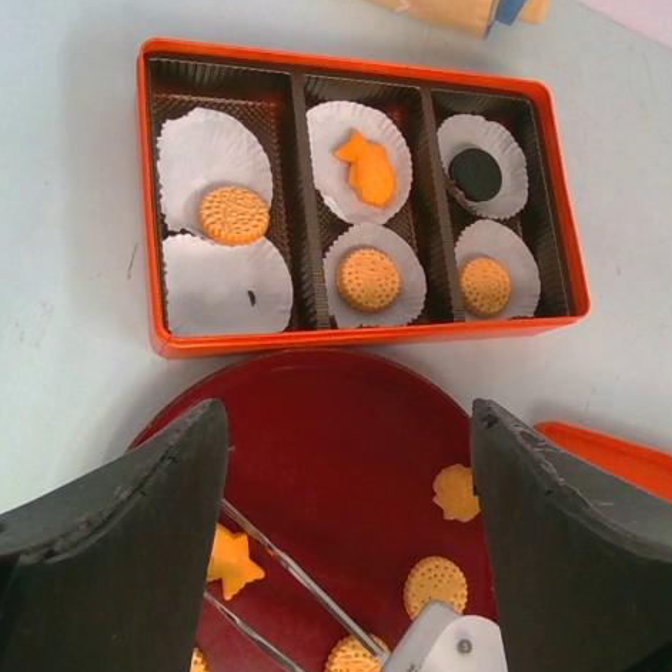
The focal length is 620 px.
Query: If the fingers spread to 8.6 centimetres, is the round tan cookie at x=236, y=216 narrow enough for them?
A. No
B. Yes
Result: B.
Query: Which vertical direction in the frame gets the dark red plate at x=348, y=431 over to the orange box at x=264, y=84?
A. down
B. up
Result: B.
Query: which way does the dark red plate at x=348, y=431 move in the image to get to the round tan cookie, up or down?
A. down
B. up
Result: B.
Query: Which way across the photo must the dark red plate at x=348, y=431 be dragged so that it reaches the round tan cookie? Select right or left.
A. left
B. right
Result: A.
